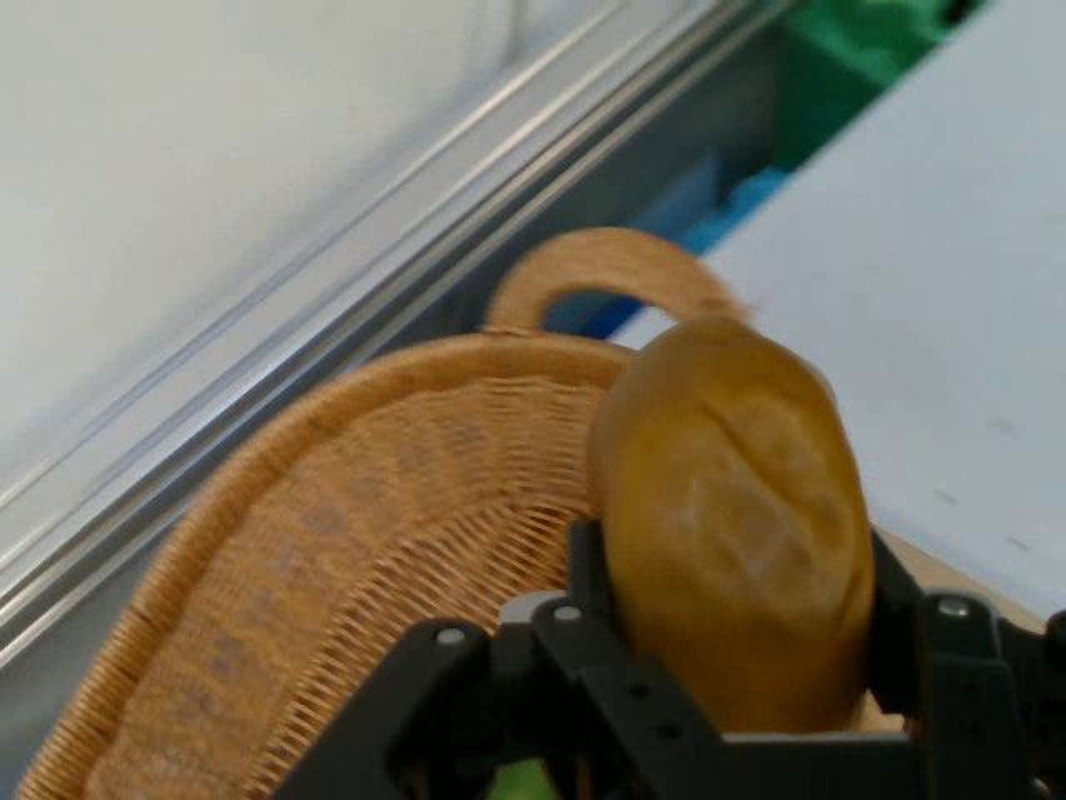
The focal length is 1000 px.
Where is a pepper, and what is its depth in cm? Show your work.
Location: (733, 525)
Edge pixels: (607, 559), (863, 497)
Apparent span = √((863 − 607)² + (559 − 497)²) = 263 px
Physical span ≈ 4.0 cm
Distance from the camera = focal length × physical span / apparent span = 1000 × 4.0 / 263 = 15.2 cm
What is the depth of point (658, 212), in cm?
72.0
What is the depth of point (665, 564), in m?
0.148
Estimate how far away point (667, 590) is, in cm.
14.8
